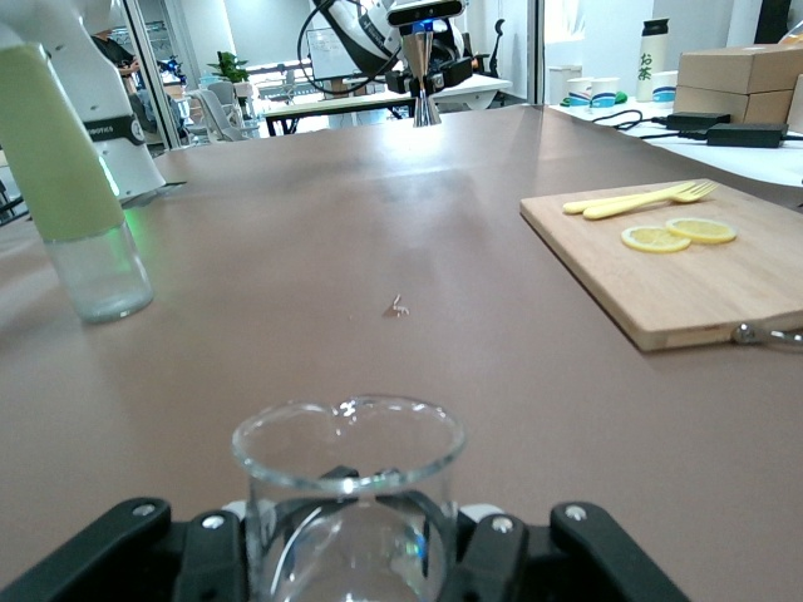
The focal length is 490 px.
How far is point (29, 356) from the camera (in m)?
0.420
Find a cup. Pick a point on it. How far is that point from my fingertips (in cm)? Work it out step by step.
Where the fingertips would meet: at (372, 479), depth ~ 16.4 cm
Cup: at (353, 511), depth ~ 10.0 cm
Ahead = object depth - fingertip depth = 10.0 - 16.4 = -6.4 cm
Right of the fingertips ~ 0.0 cm
Down from the fingertips ~ -1.7 cm
Total distance = sqrt(ahead**2 + right**2 + down**2) = sqrt((-6.4)**2 + 0.0**2 + (-1.7)**2) = 6.6 cm
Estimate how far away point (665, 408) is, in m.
0.282
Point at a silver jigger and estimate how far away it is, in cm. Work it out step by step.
Pixel: (417, 44)
Opposite edges: (416, 33), (425, 125)
Size in the image = sqrt((425 - 416)**2 + (125 - 33)**2) = 92 px
True size ~ 13.2 cm
Distance = focal length * true size / size in the image = 490 * 13.2 / 92 = 70.3 cm
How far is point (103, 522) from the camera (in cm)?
9.8
